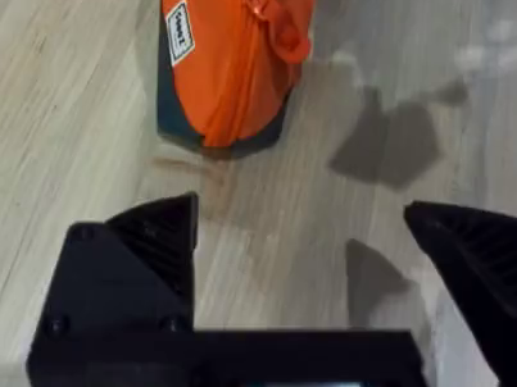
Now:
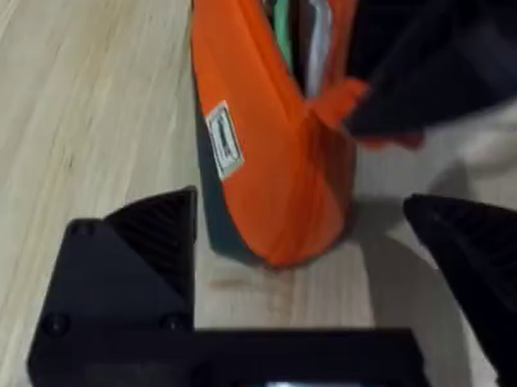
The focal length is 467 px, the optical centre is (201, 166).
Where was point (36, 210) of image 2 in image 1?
[3, 79]
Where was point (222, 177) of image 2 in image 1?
[174, 63]
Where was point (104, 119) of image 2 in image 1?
[79, 13]
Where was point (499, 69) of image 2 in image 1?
moved
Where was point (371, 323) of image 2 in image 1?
[287, 211]
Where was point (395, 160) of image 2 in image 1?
[332, 86]
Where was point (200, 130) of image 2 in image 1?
[165, 34]
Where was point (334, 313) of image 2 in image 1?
[256, 198]
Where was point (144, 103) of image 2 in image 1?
[118, 5]
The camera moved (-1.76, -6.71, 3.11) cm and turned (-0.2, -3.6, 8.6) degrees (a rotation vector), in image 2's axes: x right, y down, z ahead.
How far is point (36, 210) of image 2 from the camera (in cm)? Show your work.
Same point in image 1: (3, 79)
Lens distortion: small
Without the rotation = (3, 79) rotated by (0.2, 3.6, -8.6) degrees = (26, 107)
Disparity in y = 107 - 210 = -103 px
Pixels from centre = 107 - 166 = -59 px
Depth = (focal length · move down - pixels from centre · move ahead) / disparity = (467 · (-6.71) - (-59) · 3.11) / (-103) = (-3133.57 - (-183.49)) / (-103) = -2950.08 / (-103) = 28.6 cm
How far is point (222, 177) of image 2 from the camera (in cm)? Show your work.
Same point in image 1: (174, 63)
Lens distortion: small
Without the rotation = (174, 63) rotated by (0.2, 3.6, -8.6) degrees = (188, 65)
Disparity in y = 65 - 177 = -112 px
Pixels from centre = 65 - 166 = -101 px
Depth = (focal length · move down - pixels from centre · move ahead) / disparity = (467 · (-6.71) - (-101) · 3.11) / (-112) = (-3133.57 - (-314.11)) / (-112) = -2819.46 / (-112) = 25.2 cm
